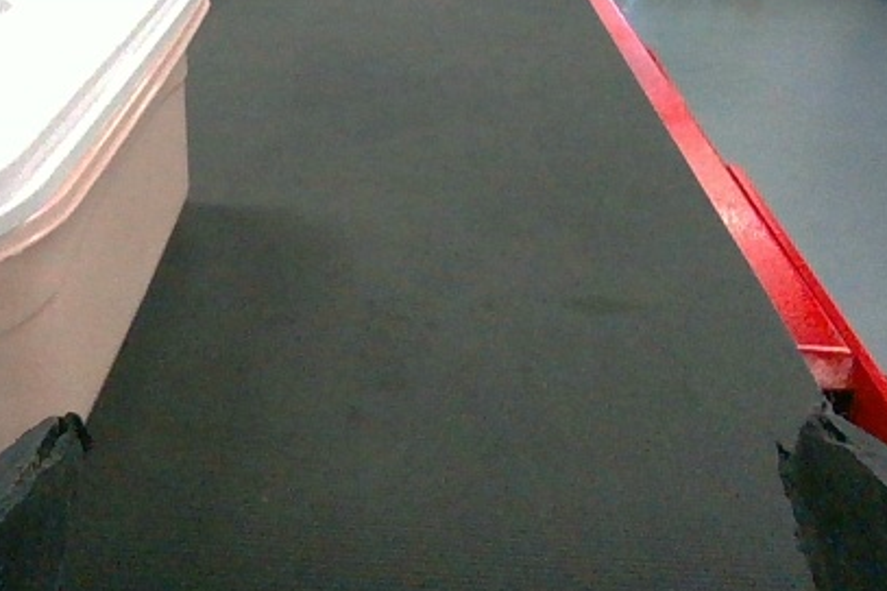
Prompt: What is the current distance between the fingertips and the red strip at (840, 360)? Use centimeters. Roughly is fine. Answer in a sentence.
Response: The red strip at (840, 360) sits 44 cm from the gripper's fingertips.

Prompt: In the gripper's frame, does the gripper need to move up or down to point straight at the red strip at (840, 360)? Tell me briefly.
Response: Shift down.

